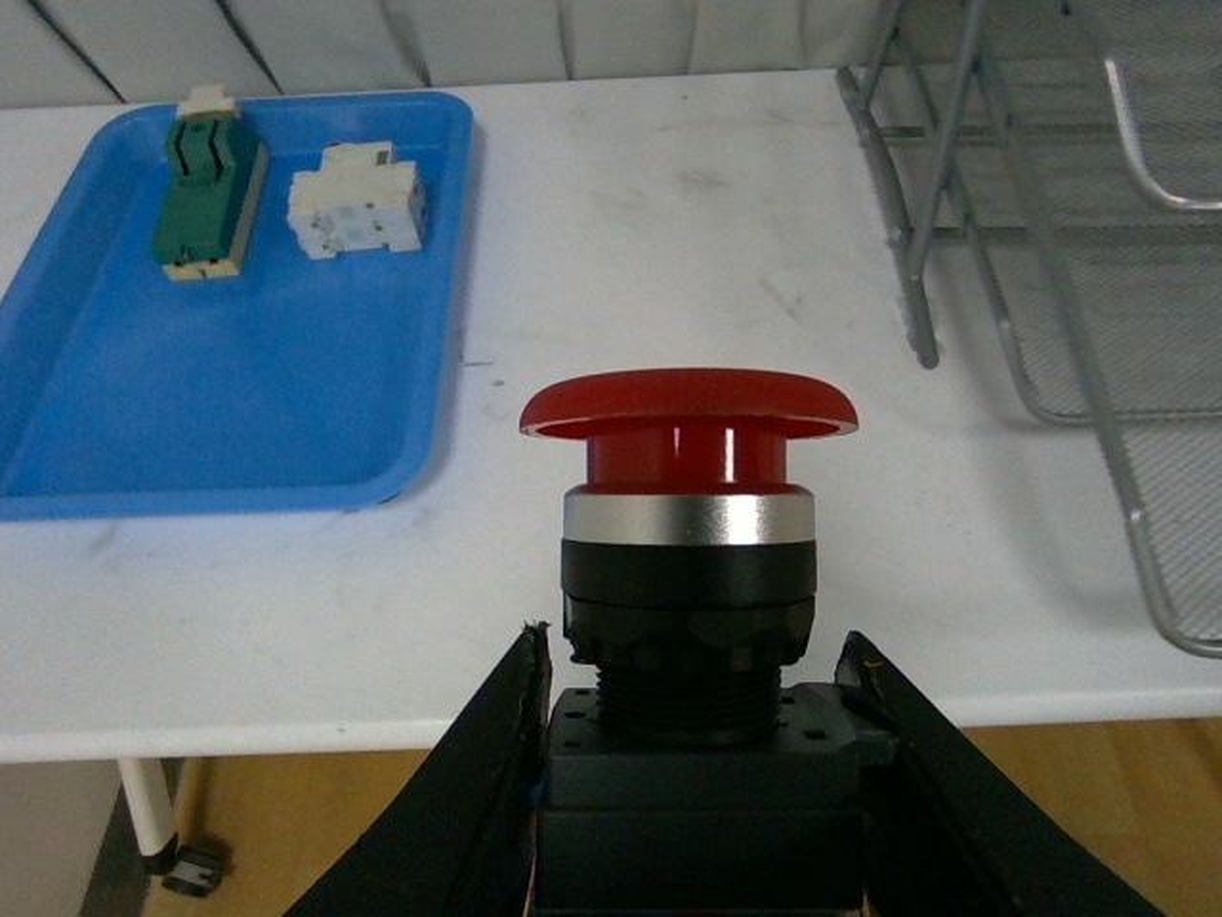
How far back from the lens is the green-and-cream component?
51.2 centimetres
How wide must the gripper open to fit around the white terminal block?
8.5 centimetres
Which of the white terminal block and the button is at the front, depth-wise?
The button
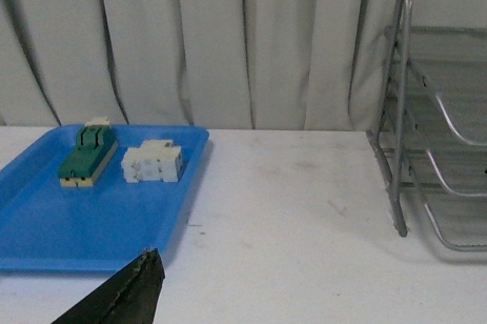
How far back from the lens is the blue tray?
54.7 centimetres
How wide must the gripper open to fit around the white block?
8.5 centimetres
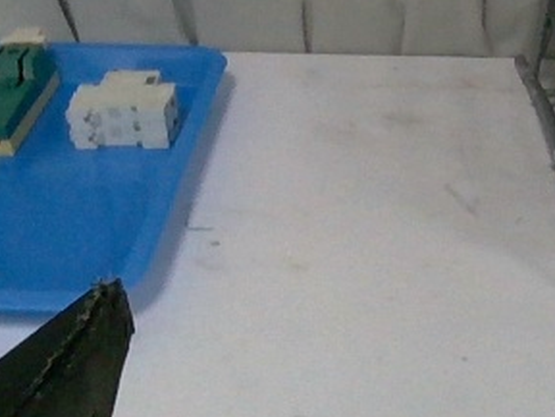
How far back from the lens is the white terminal block?
59.0 centimetres
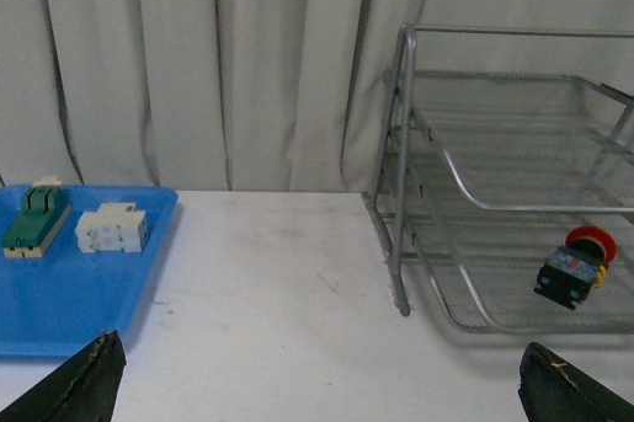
How far back from the lens is the green-and-cream component?
60.3 centimetres
